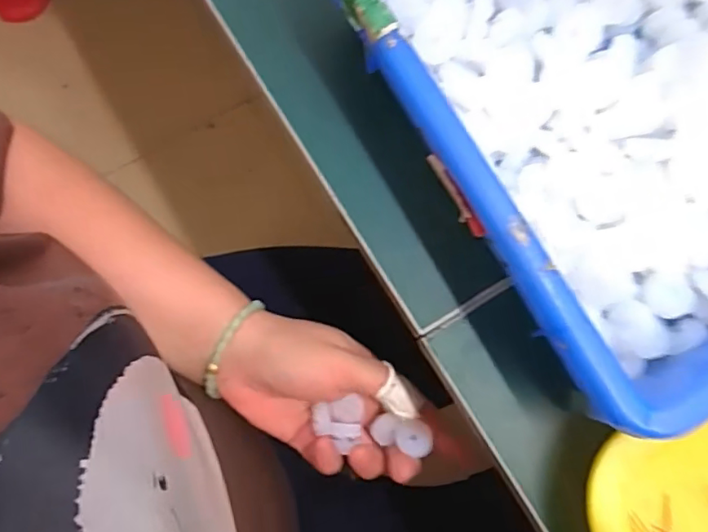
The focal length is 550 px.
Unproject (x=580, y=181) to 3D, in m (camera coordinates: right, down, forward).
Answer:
(0.099, -0.037, 0.240)

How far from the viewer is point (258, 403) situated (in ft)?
1.077

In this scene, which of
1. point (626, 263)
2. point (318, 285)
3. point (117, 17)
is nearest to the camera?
point (626, 263)

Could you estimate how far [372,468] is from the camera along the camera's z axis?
1.052 feet

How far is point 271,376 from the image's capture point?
0.312 m

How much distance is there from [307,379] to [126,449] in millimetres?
109

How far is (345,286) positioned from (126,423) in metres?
0.268

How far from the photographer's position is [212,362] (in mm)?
315

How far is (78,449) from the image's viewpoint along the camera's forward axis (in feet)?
0.685

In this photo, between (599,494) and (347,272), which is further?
(347,272)

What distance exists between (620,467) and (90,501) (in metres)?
0.208

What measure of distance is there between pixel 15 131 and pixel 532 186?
0.295 m

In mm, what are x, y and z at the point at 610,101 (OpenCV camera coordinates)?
(116, -75, 248)

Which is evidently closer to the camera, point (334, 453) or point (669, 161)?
point (669, 161)

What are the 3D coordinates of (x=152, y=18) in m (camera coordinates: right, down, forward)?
(-0.395, -0.486, 1.075)

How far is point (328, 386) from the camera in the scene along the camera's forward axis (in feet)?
1.028

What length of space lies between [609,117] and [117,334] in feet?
0.807

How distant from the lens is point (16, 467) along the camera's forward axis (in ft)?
0.642

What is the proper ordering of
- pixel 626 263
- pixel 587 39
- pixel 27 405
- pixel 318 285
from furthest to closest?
pixel 318 285 > pixel 587 39 > pixel 626 263 > pixel 27 405

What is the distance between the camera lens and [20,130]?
32.7 centimetres

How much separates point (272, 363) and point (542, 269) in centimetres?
16.8

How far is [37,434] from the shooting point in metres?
0.200

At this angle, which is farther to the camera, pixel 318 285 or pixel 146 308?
pixel 318 285
